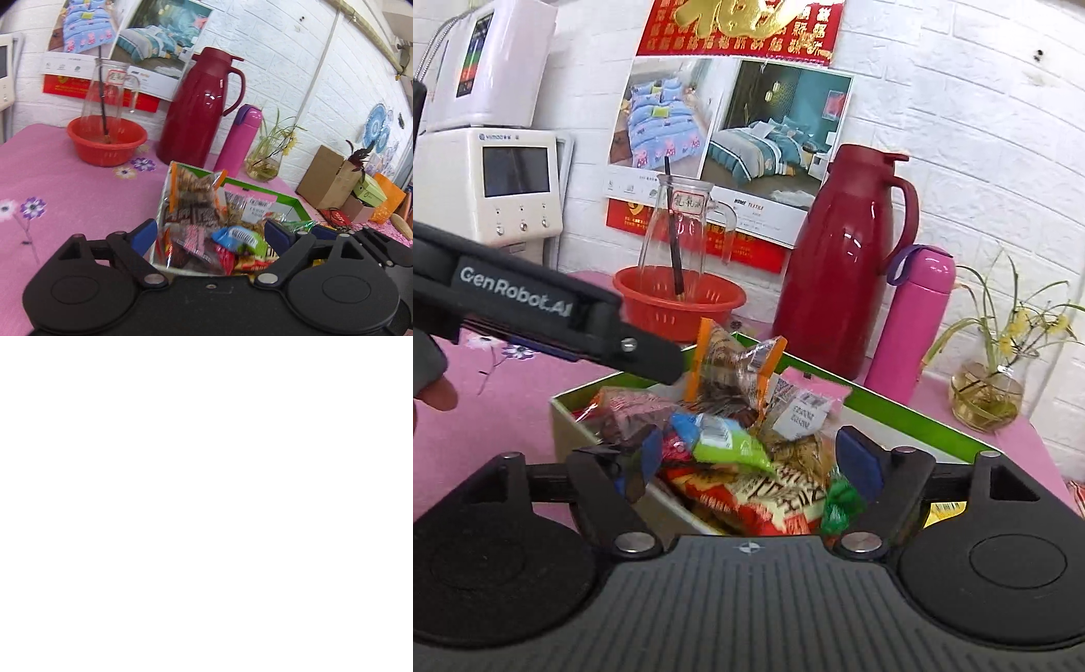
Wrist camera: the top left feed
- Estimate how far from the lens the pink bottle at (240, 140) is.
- Approx. 435 mm.
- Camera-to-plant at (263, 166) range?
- Approx. 556 mm.
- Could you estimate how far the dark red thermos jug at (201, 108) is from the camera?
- Approx. 412 mm.
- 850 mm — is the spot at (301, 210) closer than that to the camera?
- Yes.
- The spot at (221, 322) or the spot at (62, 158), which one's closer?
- The spot at (221, 322).
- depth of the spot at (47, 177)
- Approx. 251 mm.
